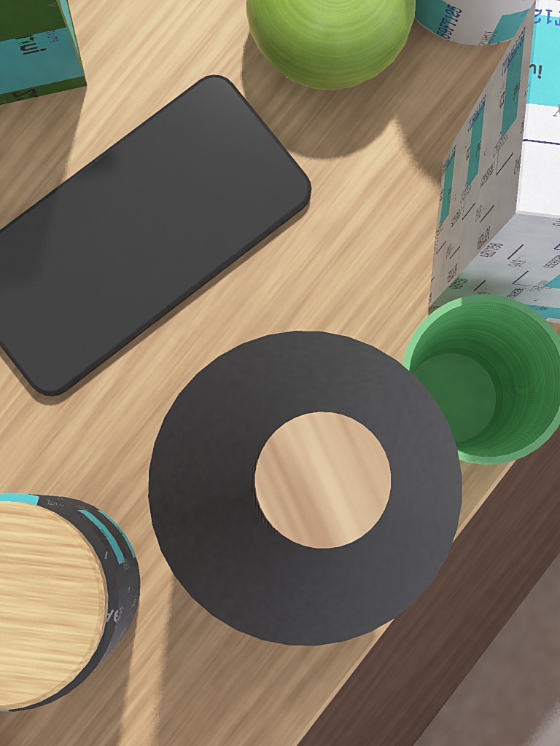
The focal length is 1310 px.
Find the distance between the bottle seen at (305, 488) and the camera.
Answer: Looks like 28.9 centimetres.
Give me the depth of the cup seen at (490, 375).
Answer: The camera is 60.2 centimetres from the cup seen at (490, 375).
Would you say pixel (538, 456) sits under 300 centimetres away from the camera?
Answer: Yep.
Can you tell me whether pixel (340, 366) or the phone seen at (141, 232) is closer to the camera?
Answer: Pixel (340, 366) is closer to the camera.
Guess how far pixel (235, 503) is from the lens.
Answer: Pixel (235, 503) sits about 32.2 centimetres away.
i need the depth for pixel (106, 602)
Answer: The depth is 46.8 centimetres.
